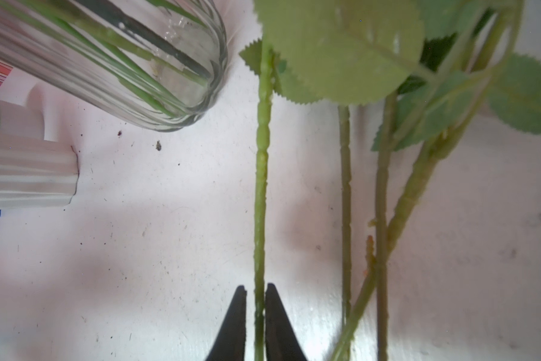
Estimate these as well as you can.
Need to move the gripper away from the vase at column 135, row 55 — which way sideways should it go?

Right.

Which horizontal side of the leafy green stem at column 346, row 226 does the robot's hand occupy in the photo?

Left.

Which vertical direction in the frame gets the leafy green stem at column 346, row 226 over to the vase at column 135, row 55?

Up.

